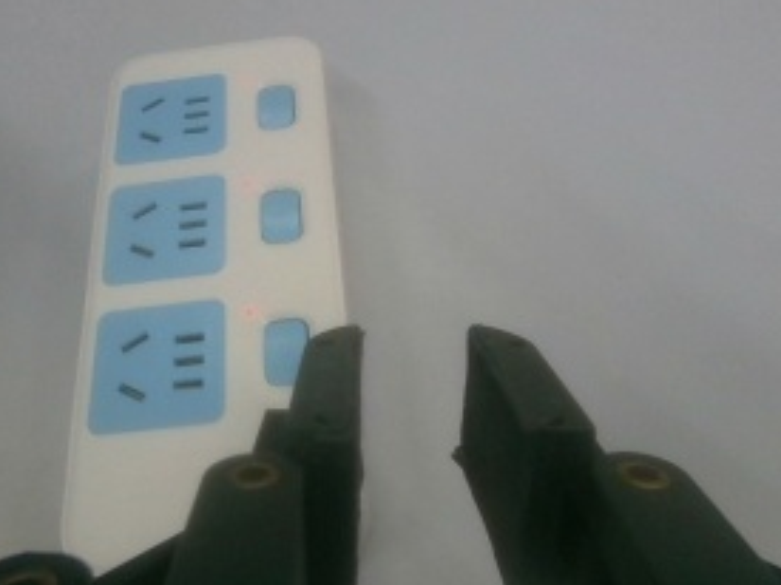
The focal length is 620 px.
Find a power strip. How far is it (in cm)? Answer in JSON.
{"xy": [217, 282], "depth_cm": 16.6}
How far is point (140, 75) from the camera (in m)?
0.20
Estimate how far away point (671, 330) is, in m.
0.18
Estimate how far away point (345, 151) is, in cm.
22.0
